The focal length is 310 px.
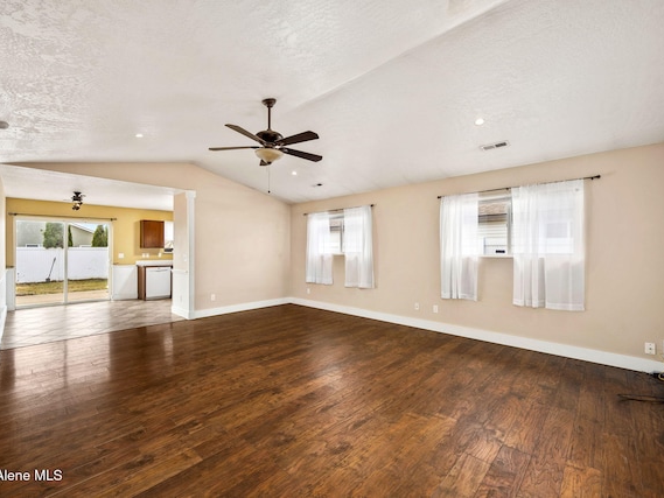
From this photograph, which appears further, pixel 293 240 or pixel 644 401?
pixel 293 240

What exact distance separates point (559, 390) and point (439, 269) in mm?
2340

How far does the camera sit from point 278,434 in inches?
87.2

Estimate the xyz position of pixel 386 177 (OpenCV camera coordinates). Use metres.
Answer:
(0.92, -1.23, 5.36)

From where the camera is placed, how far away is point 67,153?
382cm

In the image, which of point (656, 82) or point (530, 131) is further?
point (530, 131)

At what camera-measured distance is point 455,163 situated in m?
4.53

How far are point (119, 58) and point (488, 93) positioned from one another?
3055mm

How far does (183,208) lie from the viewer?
5.82 m

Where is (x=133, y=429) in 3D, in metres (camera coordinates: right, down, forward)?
(-1.48, 1.34, 2.20)

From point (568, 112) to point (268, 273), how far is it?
5.78 m

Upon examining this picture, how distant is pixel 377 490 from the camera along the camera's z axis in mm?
1726

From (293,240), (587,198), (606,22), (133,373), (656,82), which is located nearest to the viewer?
(606,22)

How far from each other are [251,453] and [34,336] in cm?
467

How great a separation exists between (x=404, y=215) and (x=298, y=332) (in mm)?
2759

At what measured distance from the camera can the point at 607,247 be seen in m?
3.78

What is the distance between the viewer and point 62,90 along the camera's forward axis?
2333 millimetres

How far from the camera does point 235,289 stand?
6387 mm

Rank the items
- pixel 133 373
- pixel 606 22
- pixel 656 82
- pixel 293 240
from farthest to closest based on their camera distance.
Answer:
pixel 293 240, pixel 133 373, pixel 656 82, pixel 606 22

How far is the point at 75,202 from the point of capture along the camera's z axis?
6.45 metres

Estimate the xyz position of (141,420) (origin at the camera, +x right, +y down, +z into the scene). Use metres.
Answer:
(-1.50, 1.34, 2.33)

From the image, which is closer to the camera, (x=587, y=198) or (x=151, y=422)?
(x=151, y=422)

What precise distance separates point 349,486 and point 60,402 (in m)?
2.59
